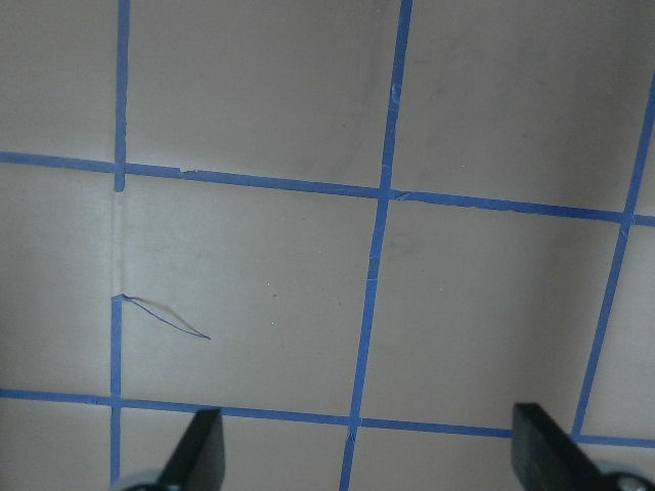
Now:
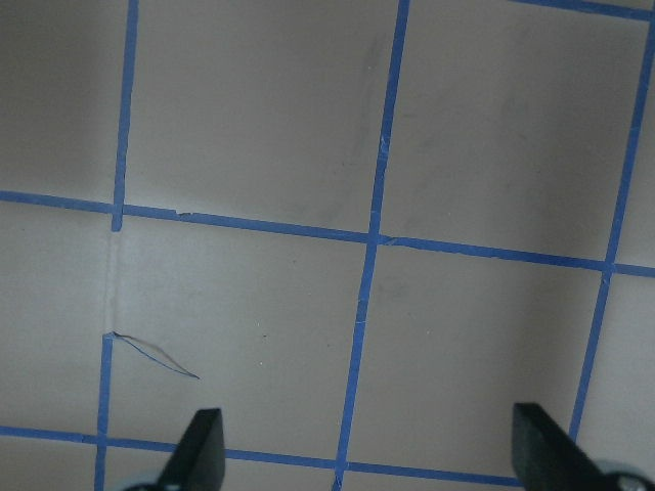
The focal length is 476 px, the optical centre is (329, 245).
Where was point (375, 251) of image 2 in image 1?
[386, 206]
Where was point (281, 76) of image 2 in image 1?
[286, 22]
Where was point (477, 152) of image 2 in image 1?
[493, 100]
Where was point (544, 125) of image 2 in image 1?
[564, 69]
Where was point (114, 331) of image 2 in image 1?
[122, 294]
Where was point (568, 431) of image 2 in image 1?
[582, 384]
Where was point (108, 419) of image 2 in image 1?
[121, 381]
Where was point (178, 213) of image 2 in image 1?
[182, 171]
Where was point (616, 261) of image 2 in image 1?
[635, 212]
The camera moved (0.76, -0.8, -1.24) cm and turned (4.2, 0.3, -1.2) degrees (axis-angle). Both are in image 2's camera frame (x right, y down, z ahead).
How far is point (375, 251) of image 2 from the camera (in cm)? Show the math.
Same point in image 1: (386, 206)
Lens distortion: small
Corrected for the turn = (386, 206) rotated by (-4.2, -0.3, 1.2) degrees = (384, 242)
Parallax in x = 384 - 375 = 9 px, too small to triangulate
Estimated depth ≈ 46.6 cm
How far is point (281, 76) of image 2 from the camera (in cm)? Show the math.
Same point in image 1: (286, 22)
Lens distortion: small
Corrected for the turn = (286, 22) rotated by (-4.2, -0.3, 1.2) degrees = (289, 62)
Parallax in y = 62 - 76 = -14 px
Pixels from centre = 62 - 245 = -183 px
Depth = (focal length * move down - pixels from centre * move ahead) / parallax = (476 * (-0.8) - (-183) * (-1.24)) / (-14) = (-380.8 - 226.92) / (-14) = -607.72 / (-14) = 43.4 cm
